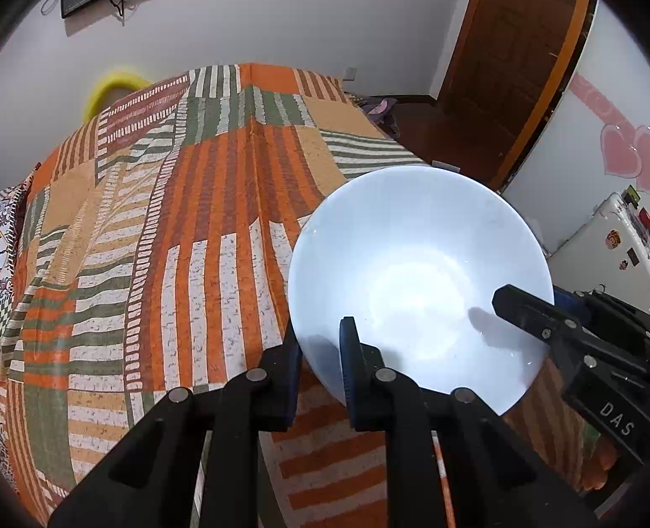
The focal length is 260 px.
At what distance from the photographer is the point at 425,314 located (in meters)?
0.148

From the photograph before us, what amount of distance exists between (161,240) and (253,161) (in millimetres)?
119

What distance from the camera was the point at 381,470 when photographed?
111 millimetres

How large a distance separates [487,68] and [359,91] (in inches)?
37.32

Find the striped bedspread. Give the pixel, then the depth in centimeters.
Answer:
(175,223), 19.7 centimeters

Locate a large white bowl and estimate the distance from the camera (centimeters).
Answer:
(419, 282), 15.6 centimeters

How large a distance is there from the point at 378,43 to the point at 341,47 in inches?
10.63

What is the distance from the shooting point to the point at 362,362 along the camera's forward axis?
0.084 meters

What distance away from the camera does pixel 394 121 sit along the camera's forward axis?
1.235 metres

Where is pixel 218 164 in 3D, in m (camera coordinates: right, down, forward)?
(-0.113, -0.105, 0.242)

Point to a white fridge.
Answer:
[608,249]

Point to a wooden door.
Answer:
(511, 72)

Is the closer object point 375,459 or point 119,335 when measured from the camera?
point 375,459

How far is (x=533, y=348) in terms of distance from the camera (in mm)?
98

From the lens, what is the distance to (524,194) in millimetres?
901

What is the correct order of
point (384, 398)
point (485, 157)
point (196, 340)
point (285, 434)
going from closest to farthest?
point (384, 398), point (285, 434), point (196, 340), point (485, 157)

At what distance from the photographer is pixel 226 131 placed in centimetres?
28.0

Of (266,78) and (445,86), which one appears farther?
(445,86)

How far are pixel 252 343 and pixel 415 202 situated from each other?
12.7 centimetres

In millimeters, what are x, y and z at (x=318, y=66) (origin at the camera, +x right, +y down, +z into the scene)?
(-33, -1086, 1119)

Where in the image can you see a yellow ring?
(108,88)

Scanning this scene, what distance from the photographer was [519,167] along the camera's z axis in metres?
0.873
